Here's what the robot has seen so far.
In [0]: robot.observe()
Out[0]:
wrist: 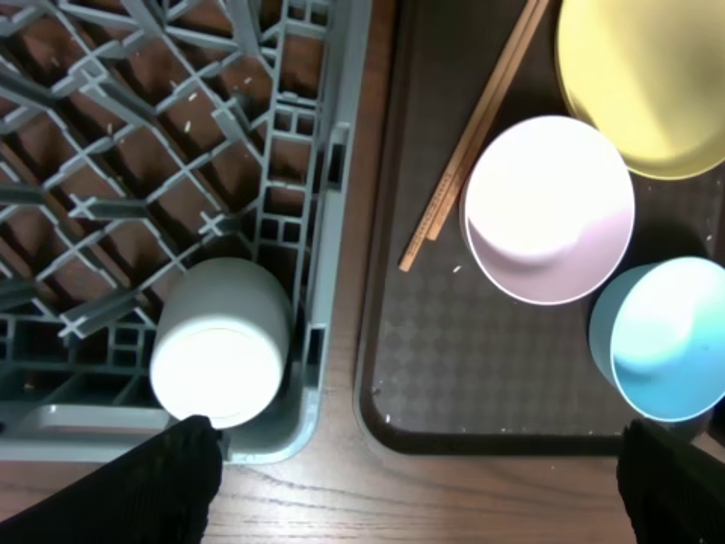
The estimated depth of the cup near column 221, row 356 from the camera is 22.6 cm.
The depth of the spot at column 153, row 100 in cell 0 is 30.1 cm.
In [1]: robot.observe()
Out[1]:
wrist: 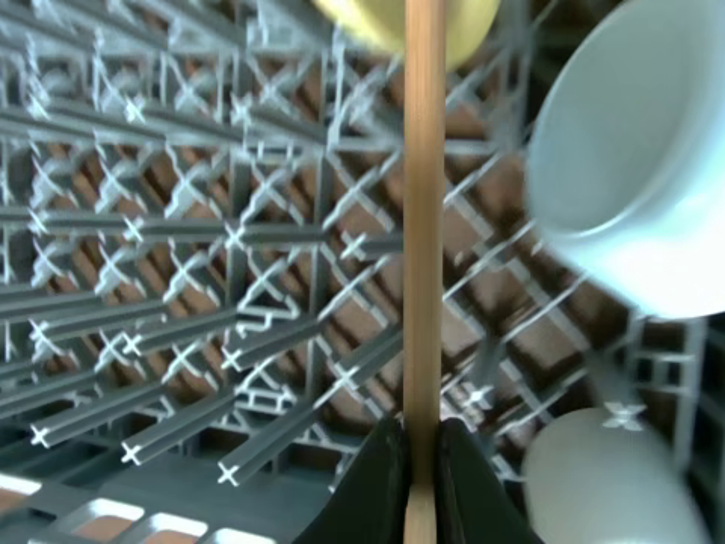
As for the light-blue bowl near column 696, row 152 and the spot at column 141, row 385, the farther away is the spot at column 141, row 385.
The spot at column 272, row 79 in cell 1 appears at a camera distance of 28.9 cm.
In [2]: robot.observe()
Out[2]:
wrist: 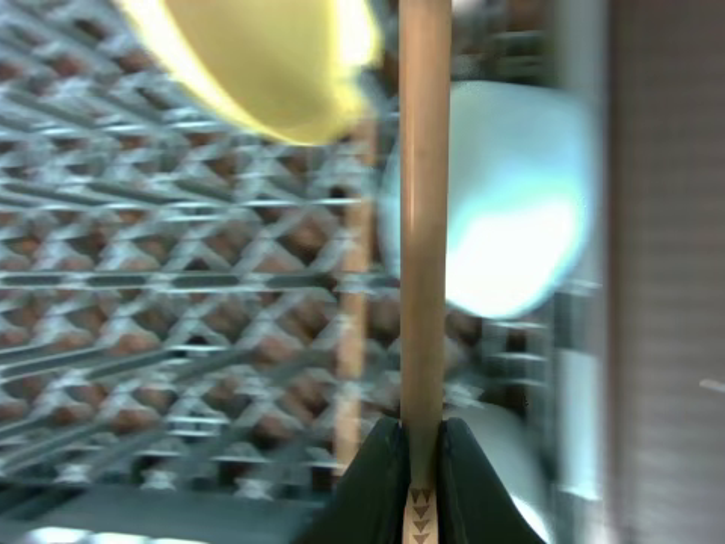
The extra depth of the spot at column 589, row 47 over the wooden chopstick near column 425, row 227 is 12.7 cm.
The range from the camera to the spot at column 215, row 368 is 35.0 cm.
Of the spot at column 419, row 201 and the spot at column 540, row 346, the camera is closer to the spot at column 419, row 201.
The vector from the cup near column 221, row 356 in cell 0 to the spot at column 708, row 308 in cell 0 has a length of 35.4 cm.
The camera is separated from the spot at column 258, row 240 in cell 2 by 34.3 cm.
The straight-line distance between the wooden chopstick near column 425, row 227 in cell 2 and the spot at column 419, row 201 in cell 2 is 0.4 cm.
